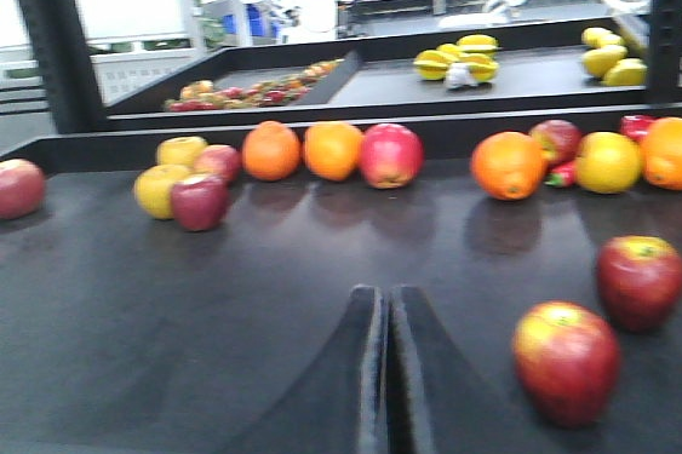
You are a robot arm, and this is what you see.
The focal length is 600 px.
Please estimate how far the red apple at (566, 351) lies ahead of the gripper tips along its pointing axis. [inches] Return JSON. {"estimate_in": 9.6}
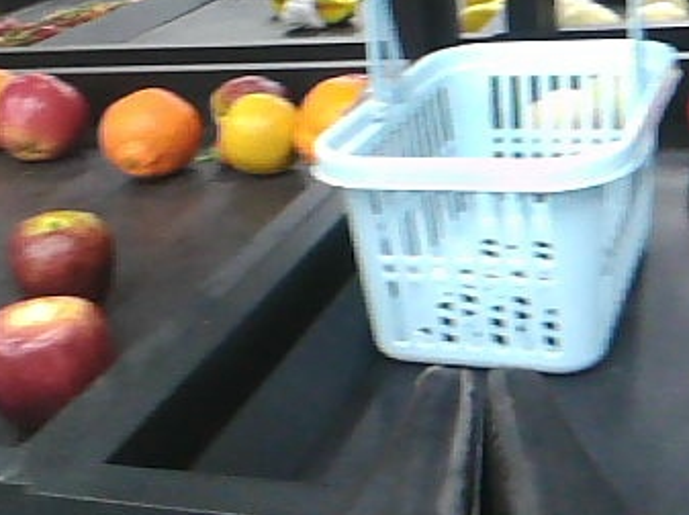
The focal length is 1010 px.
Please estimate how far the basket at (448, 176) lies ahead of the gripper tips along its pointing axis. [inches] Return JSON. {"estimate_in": 16.7}
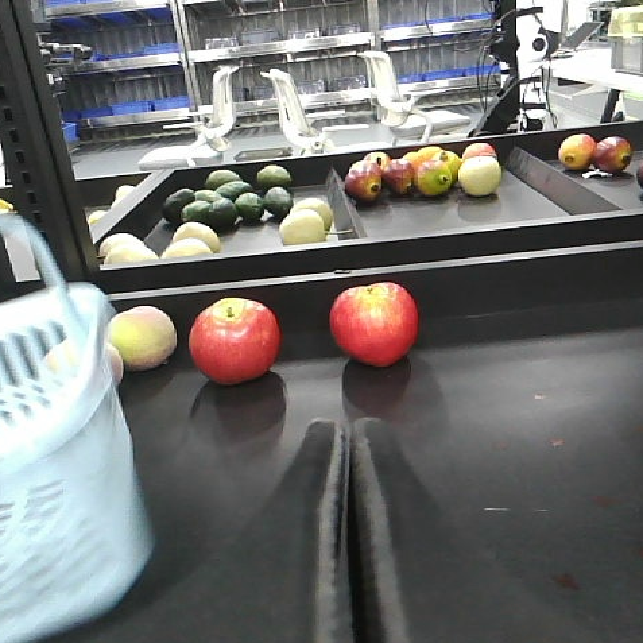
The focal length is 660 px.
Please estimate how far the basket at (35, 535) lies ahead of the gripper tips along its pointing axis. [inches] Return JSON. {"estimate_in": 8.7}
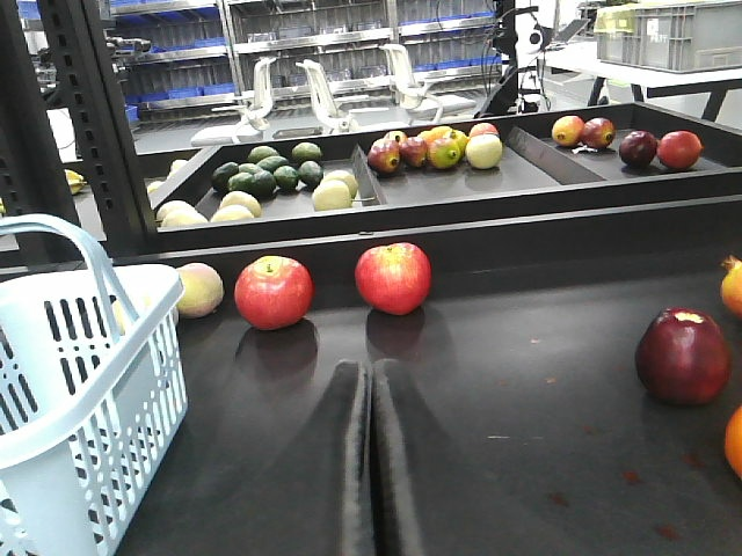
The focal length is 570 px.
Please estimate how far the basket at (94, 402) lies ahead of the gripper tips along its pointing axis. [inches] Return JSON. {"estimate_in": 8.6}
